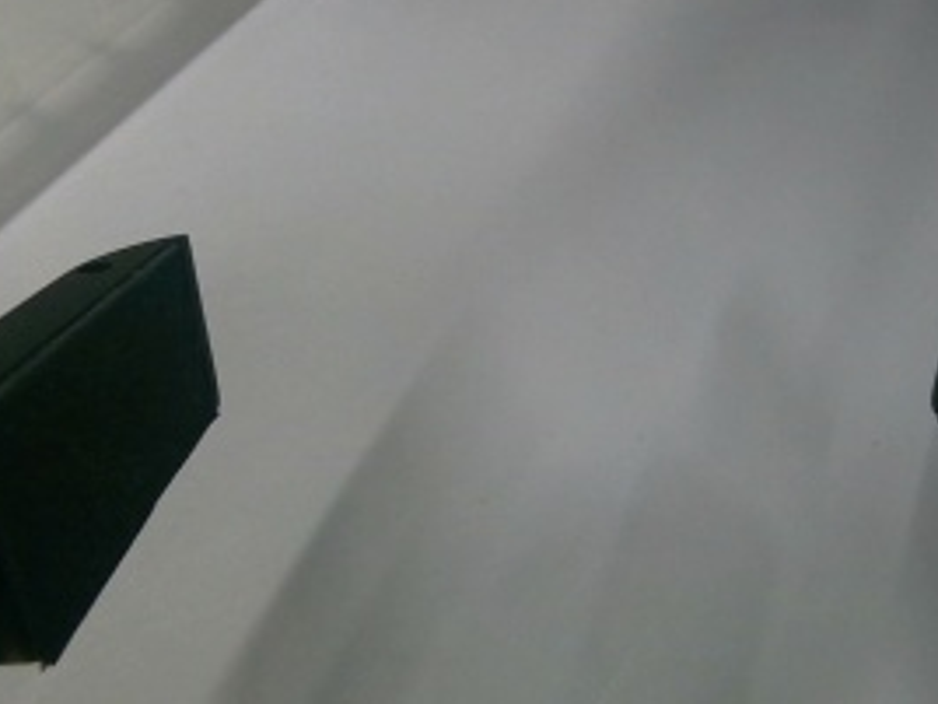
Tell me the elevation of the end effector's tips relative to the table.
2.3 cm
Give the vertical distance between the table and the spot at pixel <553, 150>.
0.0 cm
